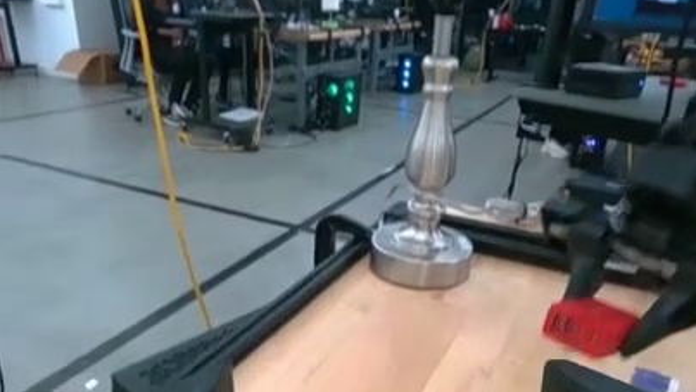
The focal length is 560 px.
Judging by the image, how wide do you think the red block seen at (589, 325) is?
approx. 2.0 in
